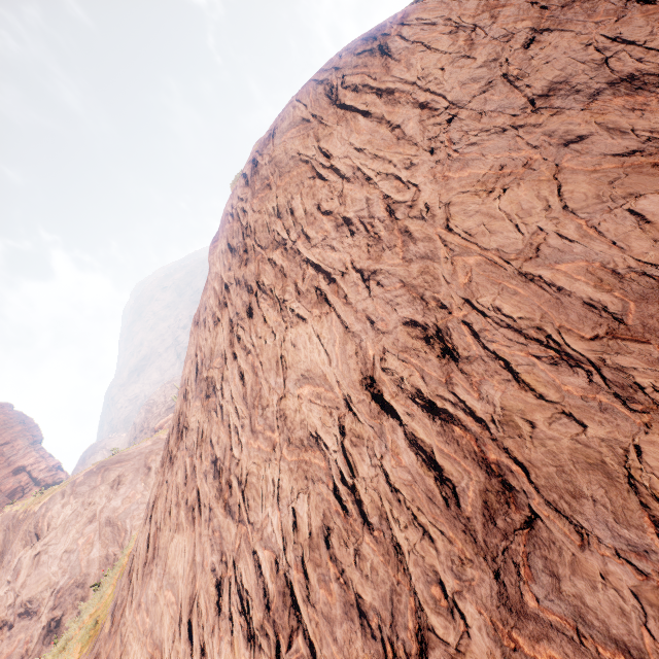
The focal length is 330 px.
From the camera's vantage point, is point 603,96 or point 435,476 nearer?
point 435,476

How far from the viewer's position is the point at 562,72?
3340 millimetres

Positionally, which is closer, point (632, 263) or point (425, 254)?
point (632, 263)

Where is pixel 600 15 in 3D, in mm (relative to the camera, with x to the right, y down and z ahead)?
(2726, -3150, 3311)

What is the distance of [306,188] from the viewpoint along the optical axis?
520 centimetres

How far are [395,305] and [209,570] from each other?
176 inches

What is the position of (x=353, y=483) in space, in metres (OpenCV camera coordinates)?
(0.24, 1.54, 3.30)

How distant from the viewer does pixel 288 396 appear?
14.5ft

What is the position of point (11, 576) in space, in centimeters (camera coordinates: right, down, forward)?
(-1988, 1544, 2062)

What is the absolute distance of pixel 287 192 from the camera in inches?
219

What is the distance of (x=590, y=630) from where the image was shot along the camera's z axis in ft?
6.15

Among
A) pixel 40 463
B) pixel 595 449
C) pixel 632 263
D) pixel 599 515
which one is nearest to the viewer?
pixel 599 515

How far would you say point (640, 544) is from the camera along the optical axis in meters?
1.90

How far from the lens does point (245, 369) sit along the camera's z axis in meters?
5.54

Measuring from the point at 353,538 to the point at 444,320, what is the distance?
2224 millimetres

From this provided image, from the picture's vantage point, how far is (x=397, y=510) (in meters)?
2.88

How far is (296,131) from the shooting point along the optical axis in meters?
5.68

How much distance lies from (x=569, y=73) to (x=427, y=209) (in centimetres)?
184

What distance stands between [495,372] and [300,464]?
2429 millimetres

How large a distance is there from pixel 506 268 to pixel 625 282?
826 millimetres

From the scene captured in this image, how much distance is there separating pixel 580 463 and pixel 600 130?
9.57ft

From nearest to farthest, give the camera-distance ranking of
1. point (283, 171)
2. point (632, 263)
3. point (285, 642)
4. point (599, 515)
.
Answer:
point (599, 515), point (632, 263), point (285, 642), point (283, 171)

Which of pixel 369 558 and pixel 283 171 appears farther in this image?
pixel 283 171
